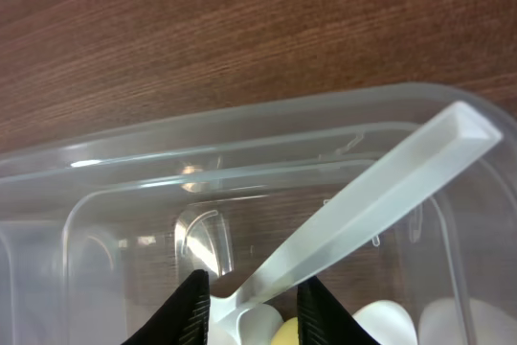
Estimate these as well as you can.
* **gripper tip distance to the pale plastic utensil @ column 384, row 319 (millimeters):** 74
